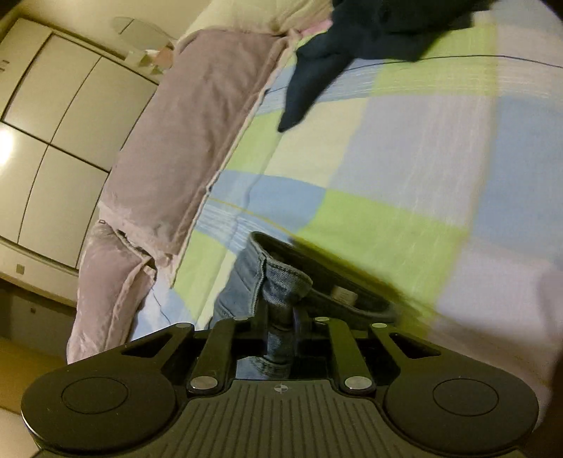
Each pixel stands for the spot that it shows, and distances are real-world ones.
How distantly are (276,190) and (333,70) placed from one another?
0.216 meters

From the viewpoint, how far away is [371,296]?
0.614 ft

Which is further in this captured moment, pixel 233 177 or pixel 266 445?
pixel 233 177

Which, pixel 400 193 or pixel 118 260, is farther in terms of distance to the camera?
pixel 118 260

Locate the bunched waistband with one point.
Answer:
[281,278]

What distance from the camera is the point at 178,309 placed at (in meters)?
0.461

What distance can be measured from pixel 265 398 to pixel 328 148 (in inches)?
11.72

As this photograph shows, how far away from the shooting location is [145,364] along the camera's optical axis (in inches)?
2.46

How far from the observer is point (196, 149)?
53.4 cm

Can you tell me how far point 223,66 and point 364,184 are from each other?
544mm

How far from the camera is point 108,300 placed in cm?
60.7

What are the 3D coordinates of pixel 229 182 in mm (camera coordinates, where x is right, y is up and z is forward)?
(-87, 124, 463)

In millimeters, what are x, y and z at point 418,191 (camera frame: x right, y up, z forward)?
(120, 50, 194)

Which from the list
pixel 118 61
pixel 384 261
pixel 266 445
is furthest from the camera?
pixel 118 61

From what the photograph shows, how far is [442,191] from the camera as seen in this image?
177 millimetres

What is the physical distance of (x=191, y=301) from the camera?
0.429 m

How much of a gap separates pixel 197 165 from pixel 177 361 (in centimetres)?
52.6

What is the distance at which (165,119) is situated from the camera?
1.870ft
